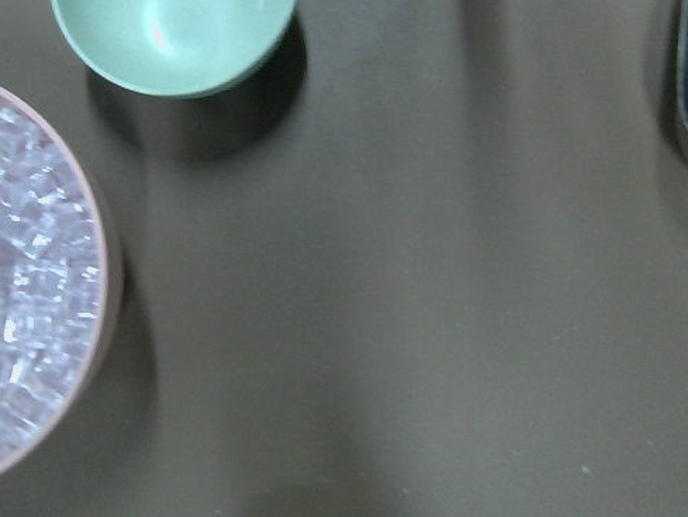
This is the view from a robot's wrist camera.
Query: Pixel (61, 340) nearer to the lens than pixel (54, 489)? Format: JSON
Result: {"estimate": true}
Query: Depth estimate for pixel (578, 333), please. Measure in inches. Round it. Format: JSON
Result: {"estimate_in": 14}
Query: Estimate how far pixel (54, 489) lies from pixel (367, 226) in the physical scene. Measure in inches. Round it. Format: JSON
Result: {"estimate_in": 9}
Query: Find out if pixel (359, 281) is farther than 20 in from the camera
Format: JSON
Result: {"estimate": false}
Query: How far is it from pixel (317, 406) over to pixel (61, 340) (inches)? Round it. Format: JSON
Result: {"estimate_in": 6}
